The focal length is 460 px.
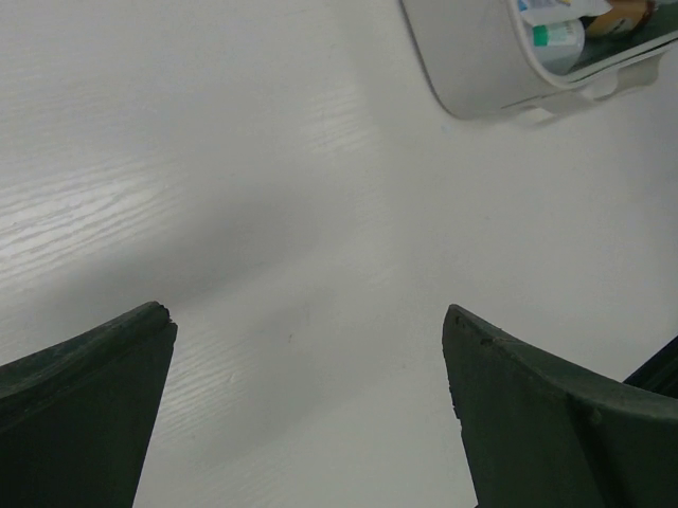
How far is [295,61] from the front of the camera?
28.9 centimetres

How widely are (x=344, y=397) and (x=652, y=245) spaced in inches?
14.35

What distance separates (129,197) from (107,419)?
0.554ft

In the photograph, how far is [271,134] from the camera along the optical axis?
28.1cm

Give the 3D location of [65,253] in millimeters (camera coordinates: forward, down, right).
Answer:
(229, 0, -141)

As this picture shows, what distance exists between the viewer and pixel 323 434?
0.298 metres

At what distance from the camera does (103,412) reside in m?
0.100

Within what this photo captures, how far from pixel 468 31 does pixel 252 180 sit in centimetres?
16.3

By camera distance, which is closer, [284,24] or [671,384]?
[284,24]

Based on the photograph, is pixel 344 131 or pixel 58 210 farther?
pixel 344 131

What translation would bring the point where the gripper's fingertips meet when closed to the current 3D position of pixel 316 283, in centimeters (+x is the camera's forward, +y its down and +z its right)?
(14.6, 0.0, -0.4)

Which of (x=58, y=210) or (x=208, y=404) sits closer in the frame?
(x=58, y=210)

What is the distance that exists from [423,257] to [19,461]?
0.944ft

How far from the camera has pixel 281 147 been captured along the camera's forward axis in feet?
0.933

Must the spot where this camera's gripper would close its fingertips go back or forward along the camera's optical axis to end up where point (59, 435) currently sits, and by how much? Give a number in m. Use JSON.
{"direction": "back", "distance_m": 0.066}

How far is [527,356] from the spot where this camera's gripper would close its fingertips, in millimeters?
72

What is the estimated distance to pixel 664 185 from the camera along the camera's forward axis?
0.478m

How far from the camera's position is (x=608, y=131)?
435 millimetres

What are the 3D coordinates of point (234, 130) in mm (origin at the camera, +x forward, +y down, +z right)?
(270, -73, -62)

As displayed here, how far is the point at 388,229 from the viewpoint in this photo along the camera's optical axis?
1.053 feet

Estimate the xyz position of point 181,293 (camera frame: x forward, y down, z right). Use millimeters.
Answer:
(256, 22, -89)

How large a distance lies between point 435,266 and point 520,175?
11.4cm

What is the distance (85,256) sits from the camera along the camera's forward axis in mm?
233

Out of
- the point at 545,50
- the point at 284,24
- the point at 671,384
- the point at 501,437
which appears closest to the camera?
the point at 501,437

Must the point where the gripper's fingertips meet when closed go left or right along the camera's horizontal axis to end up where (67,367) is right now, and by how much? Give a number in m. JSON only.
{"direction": "left", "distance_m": 0.042}

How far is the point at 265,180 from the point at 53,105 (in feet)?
0.385

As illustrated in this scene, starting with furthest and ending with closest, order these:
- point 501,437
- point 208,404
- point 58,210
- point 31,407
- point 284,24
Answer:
point 284,24 → point 208,404 → point 58,210 → point 501,437 → point 31,407
